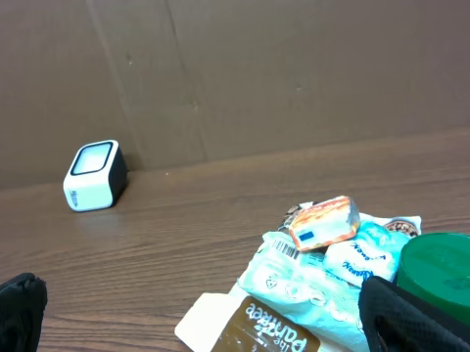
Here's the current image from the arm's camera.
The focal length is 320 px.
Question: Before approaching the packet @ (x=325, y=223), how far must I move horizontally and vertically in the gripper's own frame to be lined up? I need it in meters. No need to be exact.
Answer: right 0.09; down 0.07

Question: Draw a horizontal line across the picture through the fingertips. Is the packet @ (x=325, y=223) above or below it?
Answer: above

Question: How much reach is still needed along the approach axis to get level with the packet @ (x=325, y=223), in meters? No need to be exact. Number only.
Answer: 0.15

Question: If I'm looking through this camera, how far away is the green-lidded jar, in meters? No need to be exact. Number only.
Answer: 0.19

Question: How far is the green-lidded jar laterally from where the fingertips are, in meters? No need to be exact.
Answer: right 0.15

